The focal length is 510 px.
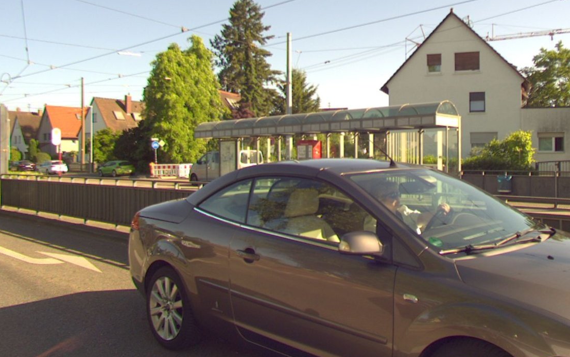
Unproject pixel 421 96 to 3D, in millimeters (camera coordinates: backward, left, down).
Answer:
(-35583, -9780, -5671)

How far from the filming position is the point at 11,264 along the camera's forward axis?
7.80 meters

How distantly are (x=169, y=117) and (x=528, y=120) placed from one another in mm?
29446

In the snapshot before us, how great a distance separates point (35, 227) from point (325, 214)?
9.33 metres

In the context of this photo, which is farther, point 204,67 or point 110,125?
point 110,125

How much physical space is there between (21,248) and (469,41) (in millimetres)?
31848

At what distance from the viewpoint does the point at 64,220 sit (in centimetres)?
1249

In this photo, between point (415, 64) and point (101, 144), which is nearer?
point (415, 64)

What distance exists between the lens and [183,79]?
47.3 metres

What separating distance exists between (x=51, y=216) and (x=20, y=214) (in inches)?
40.7

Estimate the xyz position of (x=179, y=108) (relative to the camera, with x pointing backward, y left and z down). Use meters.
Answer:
(-45.18, 8.87, -5.91)

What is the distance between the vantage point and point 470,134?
34429 mm

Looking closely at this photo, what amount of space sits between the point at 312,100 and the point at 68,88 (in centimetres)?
3962

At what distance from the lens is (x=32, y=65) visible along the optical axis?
21.9 meters

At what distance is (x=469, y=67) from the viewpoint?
112 ft

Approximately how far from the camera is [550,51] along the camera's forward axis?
5388 centimetres

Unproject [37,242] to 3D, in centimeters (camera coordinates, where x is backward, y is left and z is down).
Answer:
(-1015, 446, 111)

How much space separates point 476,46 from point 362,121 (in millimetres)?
22097

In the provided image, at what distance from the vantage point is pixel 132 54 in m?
38.1

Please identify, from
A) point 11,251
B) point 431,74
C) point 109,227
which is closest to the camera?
point 11,251

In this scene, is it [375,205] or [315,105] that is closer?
[375,205]

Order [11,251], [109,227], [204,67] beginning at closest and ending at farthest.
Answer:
1. [11,251]
2. [109,227]
3. [204,67]

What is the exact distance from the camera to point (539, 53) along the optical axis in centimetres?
5294
